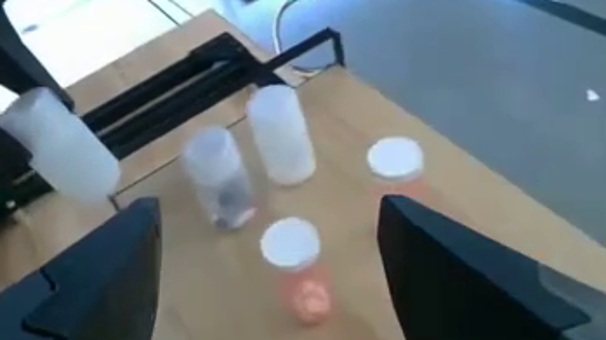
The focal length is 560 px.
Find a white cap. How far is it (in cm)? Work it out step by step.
Location: (290, 240)
Endpoints: (261, 243), (320, 243)
Span in pixels = 320 − 261 = 59 px
True span ≈ 2.7 cm
Depth = focal length × true span ÷ span in pixels = 560 × 2.7 ÷ 59 = 25.6 cm
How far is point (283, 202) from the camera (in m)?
0.354
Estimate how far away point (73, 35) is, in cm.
271.9
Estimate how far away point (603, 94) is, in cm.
157.8
